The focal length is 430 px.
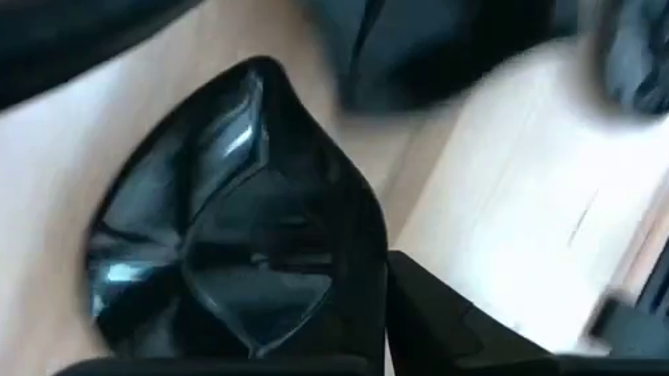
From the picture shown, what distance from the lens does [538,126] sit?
0.564 ft

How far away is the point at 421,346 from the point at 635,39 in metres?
0.164

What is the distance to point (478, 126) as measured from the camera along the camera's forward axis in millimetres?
165

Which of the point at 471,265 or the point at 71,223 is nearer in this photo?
the point at 71,223

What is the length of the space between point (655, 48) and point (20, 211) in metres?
0.233

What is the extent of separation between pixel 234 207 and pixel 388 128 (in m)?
0.061

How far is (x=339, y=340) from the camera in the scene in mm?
62

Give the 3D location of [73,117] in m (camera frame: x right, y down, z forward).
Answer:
(-0.076, -0.021, 0.128)

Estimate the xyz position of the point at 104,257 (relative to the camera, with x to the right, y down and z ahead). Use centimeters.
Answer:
(-6.9, 2.1, 13.0)

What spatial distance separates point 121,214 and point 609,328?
0.207m

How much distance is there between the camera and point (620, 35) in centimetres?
16.3

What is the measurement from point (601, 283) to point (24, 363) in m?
0.226

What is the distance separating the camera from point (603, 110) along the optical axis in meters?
0.180

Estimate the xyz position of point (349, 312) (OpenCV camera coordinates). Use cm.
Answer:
(0.3, 2.1, 7.1)

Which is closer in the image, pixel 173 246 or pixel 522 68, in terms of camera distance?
pixel 173 246

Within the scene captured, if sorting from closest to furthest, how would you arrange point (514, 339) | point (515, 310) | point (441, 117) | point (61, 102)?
point (514, 339), point (61, 102), point (441, 117), point (515, 310)

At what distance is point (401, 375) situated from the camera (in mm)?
85

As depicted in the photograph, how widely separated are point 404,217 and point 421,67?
55 mm

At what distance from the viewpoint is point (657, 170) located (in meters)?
0.192

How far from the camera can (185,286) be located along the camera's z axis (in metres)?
0.131

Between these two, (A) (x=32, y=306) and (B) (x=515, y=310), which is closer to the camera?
(A) (x=32, y=306)

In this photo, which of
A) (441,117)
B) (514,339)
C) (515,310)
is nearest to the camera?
(514,339)

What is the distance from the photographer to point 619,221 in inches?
7.46
